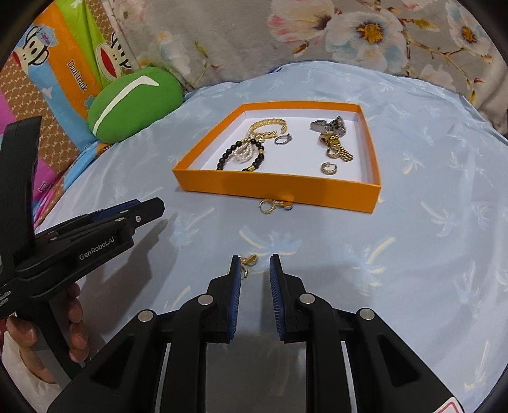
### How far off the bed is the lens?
13.1cm.

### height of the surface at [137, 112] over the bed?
5.7cm.

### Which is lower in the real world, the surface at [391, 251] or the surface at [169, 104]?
The surface at [391, 251].

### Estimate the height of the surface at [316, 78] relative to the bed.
4.0cm.

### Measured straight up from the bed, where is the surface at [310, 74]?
4.7cm.

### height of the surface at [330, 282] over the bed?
0.0cm.

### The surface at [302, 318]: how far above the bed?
4.8cm.

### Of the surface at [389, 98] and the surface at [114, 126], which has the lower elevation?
The surface at [389, 98].

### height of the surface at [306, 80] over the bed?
3.5cm.

